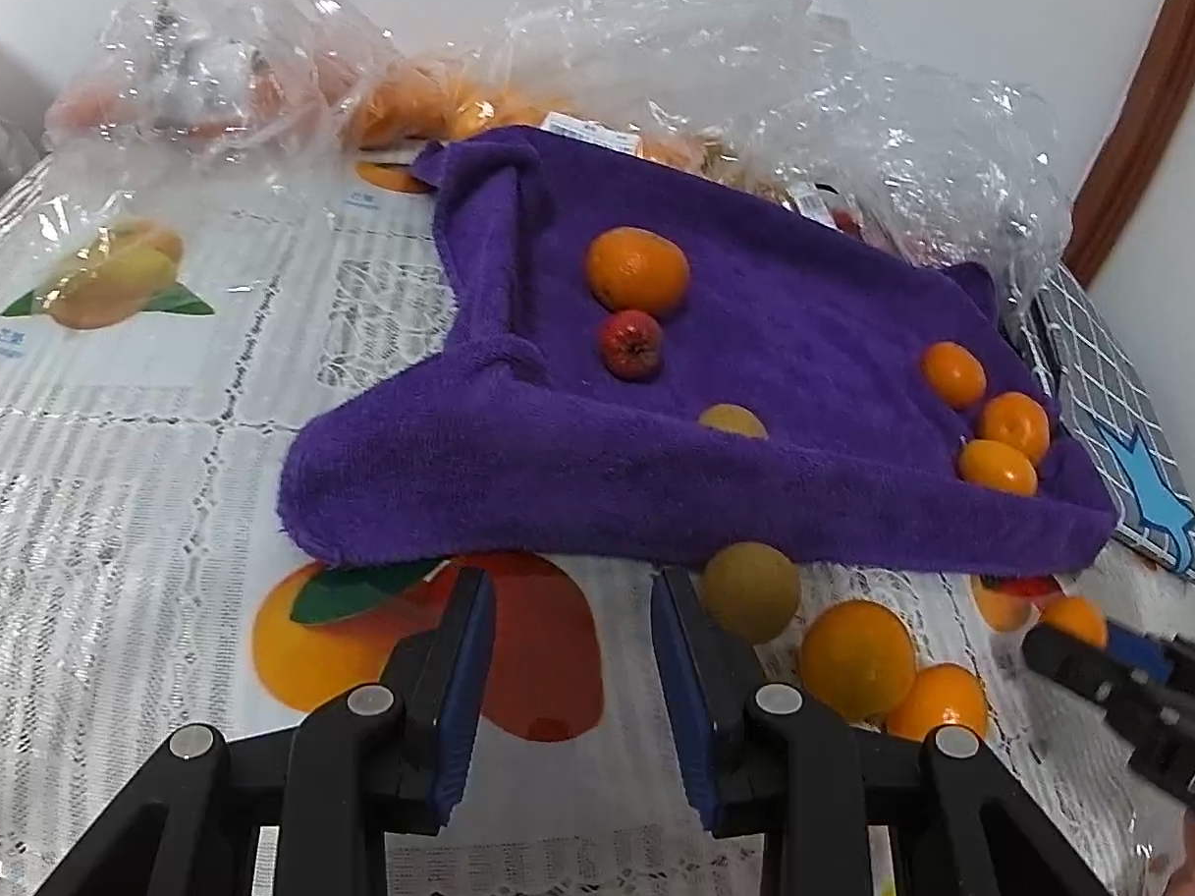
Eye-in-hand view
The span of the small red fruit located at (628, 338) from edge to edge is 2cm.
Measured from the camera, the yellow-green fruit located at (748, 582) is 15cm away.
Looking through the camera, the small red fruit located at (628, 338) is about 20cm away.
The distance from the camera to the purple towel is 14cm.
